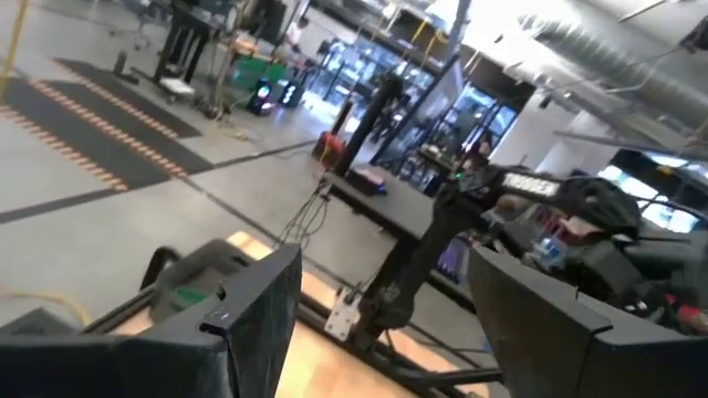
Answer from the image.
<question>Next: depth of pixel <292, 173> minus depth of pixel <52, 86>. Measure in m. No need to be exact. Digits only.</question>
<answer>1.2</answer>
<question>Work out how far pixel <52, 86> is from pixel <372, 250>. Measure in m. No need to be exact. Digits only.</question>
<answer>3.1</answer>
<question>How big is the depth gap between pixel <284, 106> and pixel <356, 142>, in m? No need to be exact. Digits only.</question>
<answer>4.5</answer>
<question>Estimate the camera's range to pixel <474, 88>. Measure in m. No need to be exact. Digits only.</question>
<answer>5.0</answer>
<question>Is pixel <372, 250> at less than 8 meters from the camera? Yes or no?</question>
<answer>Yes.</answer>
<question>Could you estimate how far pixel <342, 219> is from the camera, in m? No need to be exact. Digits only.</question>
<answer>3.8</answer>
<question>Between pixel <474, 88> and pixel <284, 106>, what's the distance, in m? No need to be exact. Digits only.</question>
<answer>2.9</answer>
